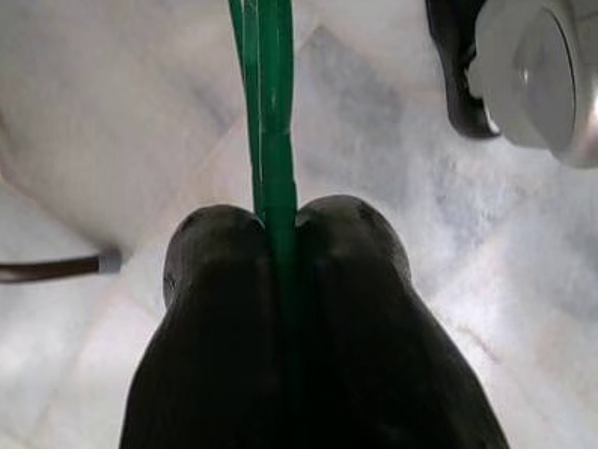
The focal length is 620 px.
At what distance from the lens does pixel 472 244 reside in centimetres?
63.7

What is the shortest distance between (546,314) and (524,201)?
123mm

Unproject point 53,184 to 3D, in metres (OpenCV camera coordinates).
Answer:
(-0.268, -0.044, 0.649)

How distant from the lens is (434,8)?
1.802 ft

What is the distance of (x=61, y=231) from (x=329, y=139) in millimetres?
313

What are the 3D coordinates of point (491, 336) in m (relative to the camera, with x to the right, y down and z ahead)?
(0.198, 0.115, 0.668)

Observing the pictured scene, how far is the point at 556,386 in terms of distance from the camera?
0.682 meters

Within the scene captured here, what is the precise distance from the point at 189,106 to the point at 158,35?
75mm

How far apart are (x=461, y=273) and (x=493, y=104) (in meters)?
0.249

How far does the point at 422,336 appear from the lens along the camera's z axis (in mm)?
67

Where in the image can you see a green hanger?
(267, 32)

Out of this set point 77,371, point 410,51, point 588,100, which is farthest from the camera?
point 77,371

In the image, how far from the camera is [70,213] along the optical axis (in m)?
0.657

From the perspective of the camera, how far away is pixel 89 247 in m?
0.668

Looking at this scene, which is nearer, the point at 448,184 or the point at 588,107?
the point at 588,107

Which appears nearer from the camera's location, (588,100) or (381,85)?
(588,100)

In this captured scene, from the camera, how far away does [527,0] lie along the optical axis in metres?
0.276

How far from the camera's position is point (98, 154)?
0.635m
